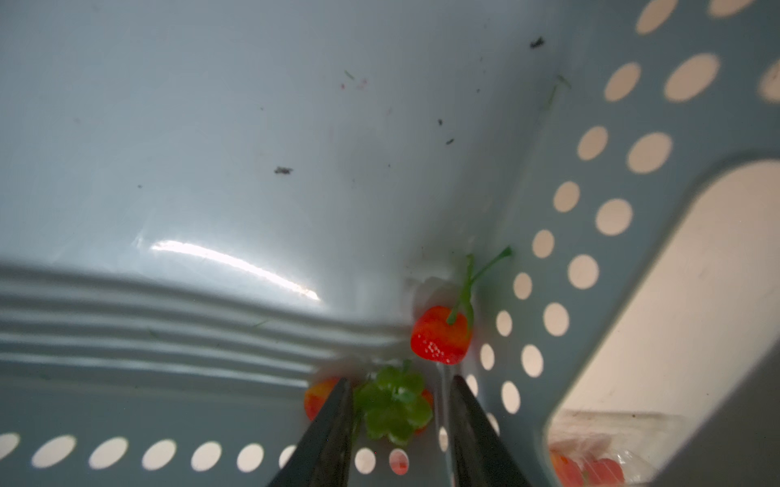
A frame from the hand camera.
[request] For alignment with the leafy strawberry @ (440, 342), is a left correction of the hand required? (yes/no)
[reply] no
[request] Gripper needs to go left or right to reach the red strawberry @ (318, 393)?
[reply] left
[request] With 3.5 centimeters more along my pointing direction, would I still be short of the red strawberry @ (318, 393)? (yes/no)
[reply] no
